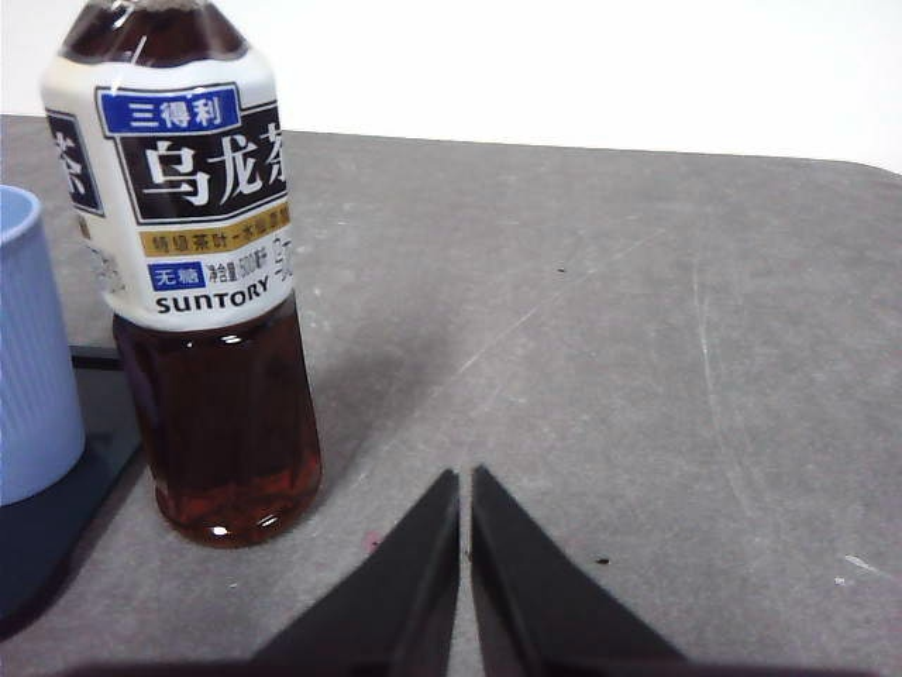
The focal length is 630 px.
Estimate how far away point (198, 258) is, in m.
0.18
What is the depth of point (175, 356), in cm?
19.4
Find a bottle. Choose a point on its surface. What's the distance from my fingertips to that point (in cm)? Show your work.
Where the fingertips would meet: at (467, 489), depth ≈ 12.3 cm
Bottle: at (161, 98), depth ≈ 15.6 cm
Ahead = object depth - fingertip depth = 15.6 - 12.3 = 3.3 cm
Right of the fingertips ≈ -7.4 cm
Down from the fingertips ≈ -8.8 cm
Straight-line distance = √(ahead² + right² + down²) = √(3.3² + (-7.4)² + (-8.8)²) = 12.0 cm
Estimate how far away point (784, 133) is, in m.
0.67
